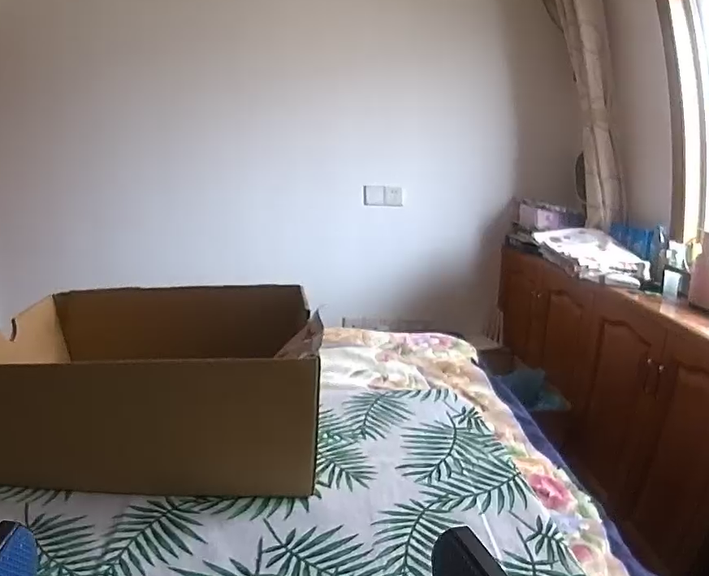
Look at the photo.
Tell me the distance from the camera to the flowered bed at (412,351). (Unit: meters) 1.44 metres from the camera.
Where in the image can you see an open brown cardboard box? (142,422)
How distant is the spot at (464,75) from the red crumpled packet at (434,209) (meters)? I can't find the red crumpled packet in this picture.
